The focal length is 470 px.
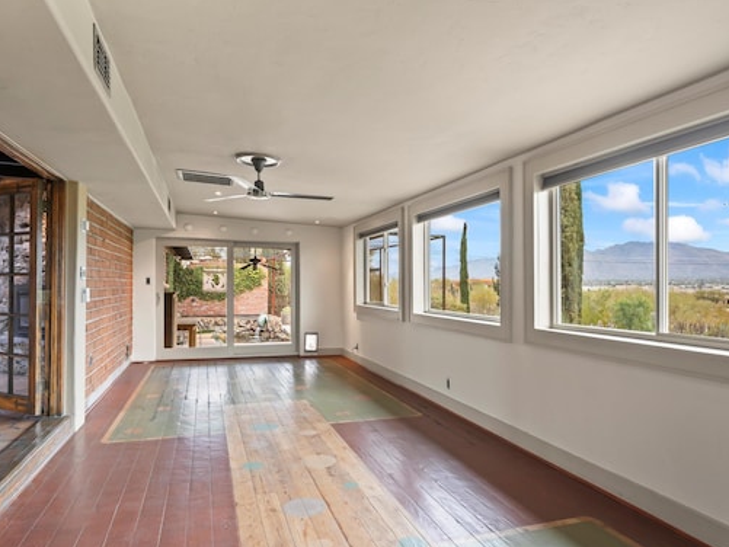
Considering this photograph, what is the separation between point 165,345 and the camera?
7.59 metres

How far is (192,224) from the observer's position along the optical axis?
24.6 feet

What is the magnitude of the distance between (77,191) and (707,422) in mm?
4675

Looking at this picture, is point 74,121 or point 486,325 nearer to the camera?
point 74,121

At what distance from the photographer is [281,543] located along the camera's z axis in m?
2.28

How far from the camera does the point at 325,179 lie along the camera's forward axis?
4.80 metres

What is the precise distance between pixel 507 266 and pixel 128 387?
14.9 feet

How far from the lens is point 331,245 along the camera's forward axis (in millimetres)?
8371

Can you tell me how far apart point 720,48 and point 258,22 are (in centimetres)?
200

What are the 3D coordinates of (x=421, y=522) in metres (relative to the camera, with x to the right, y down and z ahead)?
(0.30, 1.32, 2.49)

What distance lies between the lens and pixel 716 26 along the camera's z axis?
190cm

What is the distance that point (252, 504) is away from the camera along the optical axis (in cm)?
270

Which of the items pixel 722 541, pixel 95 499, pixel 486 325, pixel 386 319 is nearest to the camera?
pixel 722 541

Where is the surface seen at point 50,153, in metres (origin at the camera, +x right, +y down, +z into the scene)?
(-2.05, -0.78, 3.14)

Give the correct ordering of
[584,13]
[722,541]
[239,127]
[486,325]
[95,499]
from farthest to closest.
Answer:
[486,325]
[239,127]
[95,499]
[722,541]
[584,13]

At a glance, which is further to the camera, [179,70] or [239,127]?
[239,127]

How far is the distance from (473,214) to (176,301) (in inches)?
205

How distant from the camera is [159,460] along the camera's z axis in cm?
338

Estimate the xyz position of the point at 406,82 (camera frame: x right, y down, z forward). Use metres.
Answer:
(0.22, -1.00, 2.51)

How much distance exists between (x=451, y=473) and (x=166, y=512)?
176 cm

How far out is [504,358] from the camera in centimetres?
390

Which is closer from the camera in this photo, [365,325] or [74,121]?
[74,121]

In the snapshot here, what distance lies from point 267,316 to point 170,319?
1.51m
